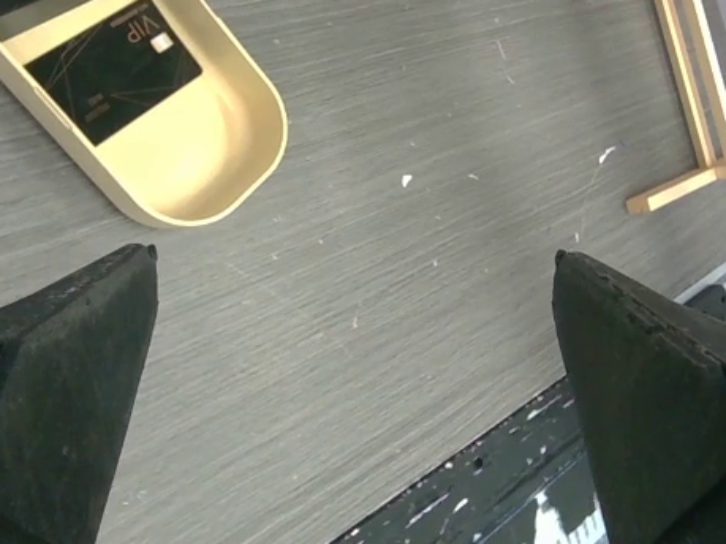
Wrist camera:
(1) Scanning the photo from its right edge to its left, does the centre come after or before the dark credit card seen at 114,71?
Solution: Before
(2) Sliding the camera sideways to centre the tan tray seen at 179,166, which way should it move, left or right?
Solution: Left
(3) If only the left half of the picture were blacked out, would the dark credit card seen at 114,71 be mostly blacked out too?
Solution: Yes
